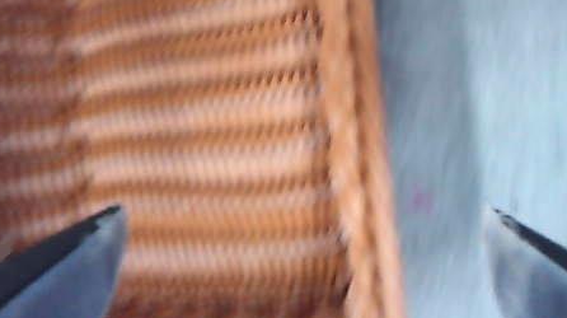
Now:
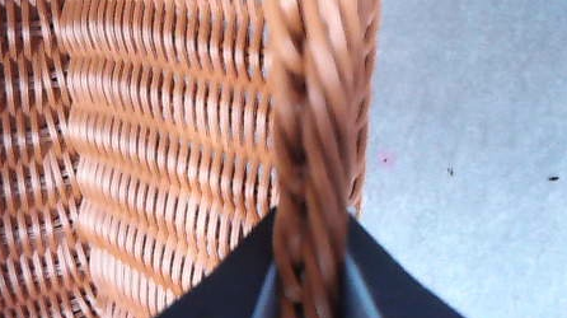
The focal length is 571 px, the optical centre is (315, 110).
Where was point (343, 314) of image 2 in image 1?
on the gripper
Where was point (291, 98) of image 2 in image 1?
moved
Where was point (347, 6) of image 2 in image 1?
moved
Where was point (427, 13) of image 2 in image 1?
out of view
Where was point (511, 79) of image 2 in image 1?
out of view
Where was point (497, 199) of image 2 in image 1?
out of view
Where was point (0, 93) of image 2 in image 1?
out of view
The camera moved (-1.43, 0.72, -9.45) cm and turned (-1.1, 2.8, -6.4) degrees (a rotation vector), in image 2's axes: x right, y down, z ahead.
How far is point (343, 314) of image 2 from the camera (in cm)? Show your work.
Match in image 1: it moves with the camera, so can't triangulate
Depth by eye ≈ 8.9 cm
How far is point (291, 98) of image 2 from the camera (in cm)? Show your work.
Match in image 1: it moved, so can't triangulate
Depth by eye ≈ 10.1 cm
